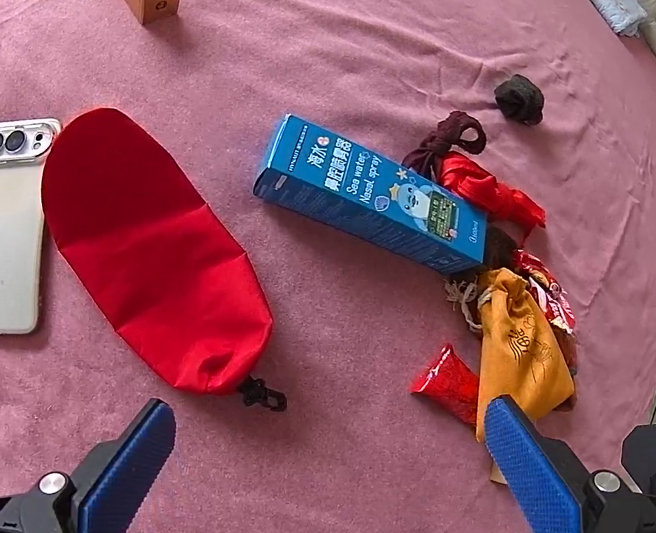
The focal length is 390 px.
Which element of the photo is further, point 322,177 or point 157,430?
point 322,177

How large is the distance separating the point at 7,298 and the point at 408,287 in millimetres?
299

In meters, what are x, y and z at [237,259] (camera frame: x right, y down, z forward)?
(-0.057, -0.005, 0.241)

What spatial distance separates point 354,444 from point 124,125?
27.2 cm

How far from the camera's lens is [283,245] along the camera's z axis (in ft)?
0.903

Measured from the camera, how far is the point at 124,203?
219 mm

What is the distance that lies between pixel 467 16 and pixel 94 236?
527 millimetres

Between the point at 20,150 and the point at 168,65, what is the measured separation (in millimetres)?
133

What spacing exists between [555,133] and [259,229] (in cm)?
44.4

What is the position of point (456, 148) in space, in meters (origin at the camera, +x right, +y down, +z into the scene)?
(0.129, -0.121, 0.362)

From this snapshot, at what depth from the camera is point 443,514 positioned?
279 millimetres

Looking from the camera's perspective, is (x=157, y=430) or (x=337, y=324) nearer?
(x=157, y=430)

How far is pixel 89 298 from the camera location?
217mm

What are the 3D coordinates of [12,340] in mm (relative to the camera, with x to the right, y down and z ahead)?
(-209, 44, 188)

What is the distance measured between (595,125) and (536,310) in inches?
18.32

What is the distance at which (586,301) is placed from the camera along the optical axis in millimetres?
411

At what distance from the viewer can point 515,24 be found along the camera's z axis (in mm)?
495

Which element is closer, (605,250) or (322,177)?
(322,177)

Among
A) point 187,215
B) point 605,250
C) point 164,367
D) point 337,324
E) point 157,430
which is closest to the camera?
point 157,430

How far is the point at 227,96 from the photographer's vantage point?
276mm

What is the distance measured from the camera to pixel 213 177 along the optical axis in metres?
0.262

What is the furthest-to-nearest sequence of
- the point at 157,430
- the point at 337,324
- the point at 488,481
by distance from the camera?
the point at 488,481, the point at 337,324, the point at 157,430

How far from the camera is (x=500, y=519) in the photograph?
0.301 meters
